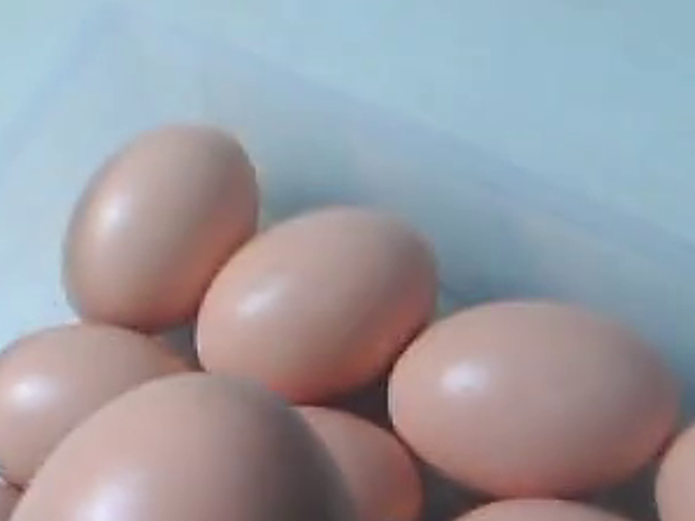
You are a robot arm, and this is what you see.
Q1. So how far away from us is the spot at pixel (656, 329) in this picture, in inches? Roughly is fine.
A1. It's about 10 in away.

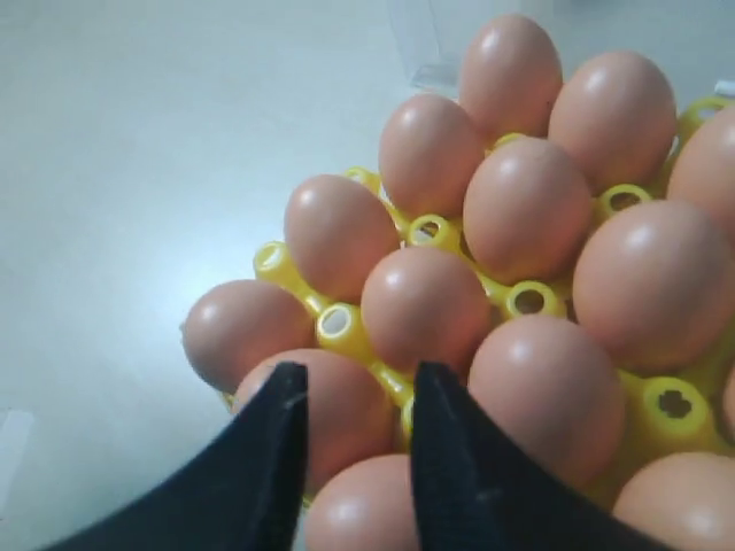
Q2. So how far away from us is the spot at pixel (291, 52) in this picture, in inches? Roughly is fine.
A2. It's about 15 in away.

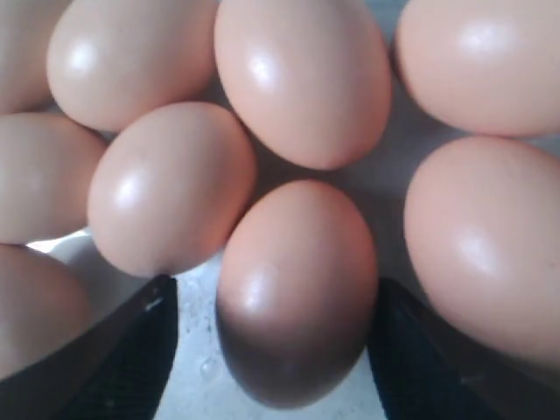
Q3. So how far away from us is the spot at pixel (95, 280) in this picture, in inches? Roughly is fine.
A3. It's about 6 in away.

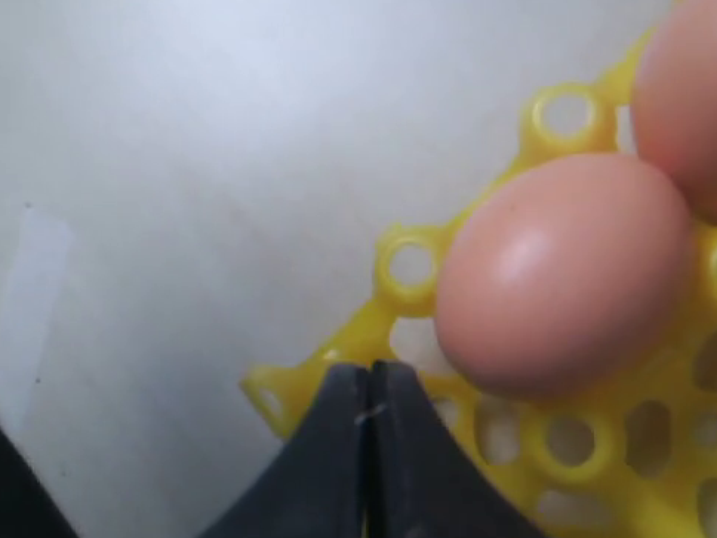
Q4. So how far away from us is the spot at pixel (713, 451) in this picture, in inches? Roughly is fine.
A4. It's about 7 in away.

